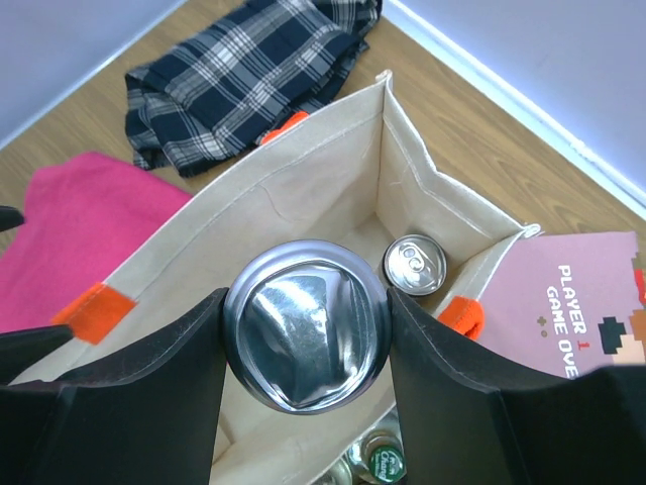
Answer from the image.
Is point x=102, y=313 located more distant from the camera compared to point x=255, y=389? Reply YES or NO.
Answer: YES
Tell me the distance between the camera and point x=419, y=375.
Answer: 0.091 m
If you stretched a string from point x=255, y=389 straight to point x=624, y=131, how long would it be?
Answer: 0.540 m
From point x=102, y=313, how far is point x=615, y=184?
Answer: 0.594 m
Estimate the real-world distance between point x=391, y=29 and point x=175, y=292.
Answer: 0.496 m
Tell me how far into the scene point x=391, y=29 sits, measured from the camera.
Answer: 0.577 m
Report the depth value at point x=175, y=292.
Answer: 0.296 m
From this vantage point, how far off is point x=615, y=184?
Answer: 0.510 m
